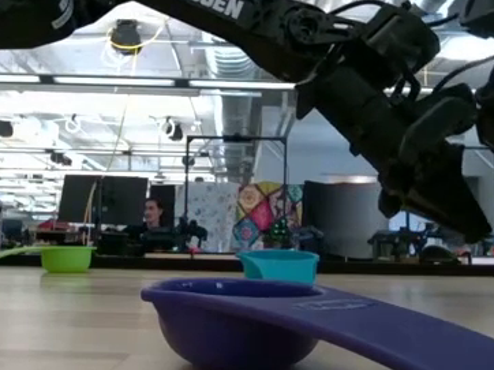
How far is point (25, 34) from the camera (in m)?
0.419
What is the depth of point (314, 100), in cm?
44.3
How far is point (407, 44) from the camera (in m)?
0.432
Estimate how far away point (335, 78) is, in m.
0.425
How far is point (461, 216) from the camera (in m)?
0.385
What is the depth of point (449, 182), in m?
0.392
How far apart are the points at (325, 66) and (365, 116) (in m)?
0.103
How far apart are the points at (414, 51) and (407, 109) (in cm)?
6.7
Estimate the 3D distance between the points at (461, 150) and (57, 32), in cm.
39.1
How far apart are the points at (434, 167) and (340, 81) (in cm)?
12.0
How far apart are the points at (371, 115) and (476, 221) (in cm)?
13.0
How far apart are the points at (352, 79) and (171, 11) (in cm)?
19.1
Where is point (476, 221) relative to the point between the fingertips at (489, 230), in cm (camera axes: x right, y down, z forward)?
-1.4, -0.7, -0.6
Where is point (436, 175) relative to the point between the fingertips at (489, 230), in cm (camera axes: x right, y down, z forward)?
-4.7, -4.8, -0.1
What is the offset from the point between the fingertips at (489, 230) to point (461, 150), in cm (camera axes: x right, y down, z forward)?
-2.9, -6.8, -1.1
